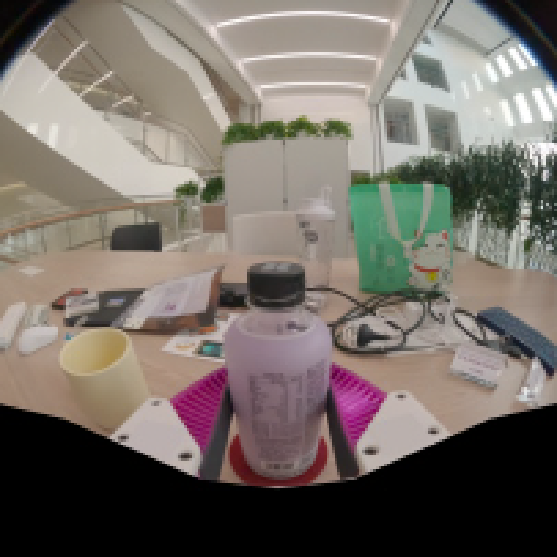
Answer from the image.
the depth at pixel (x=273, y=281) (cm)? Format: JSON

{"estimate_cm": 9.8}

I want the one farther from the camera, pixel (x=91, y=207) or the wooden table at pixel (x=179, y=371). Format: JSON

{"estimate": "pixel (x=91, y=207)"}

Camera distance of the green bag at pixel (x=401, y=234) (cm)? Format: JSON

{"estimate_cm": 47.7}

Tell me the distance from the viewpoint to pixel (x=374, y=283). Answer in cm. Format: JSON

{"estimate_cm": 53.8}

Tell me if pixel (x=133, y=130) is nearer to the camera than 220 cm. Format: JSON

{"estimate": false}

Is the gap between the camera and pixel (x=176, y=111) smaller than 180 cm? Format: JSON

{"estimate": false}

Which is nearer in depth, pixel (x=124, y=407) or pixel (x=226, y=157)? Format: JSON

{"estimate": "pixel (x=124, y=407)"}

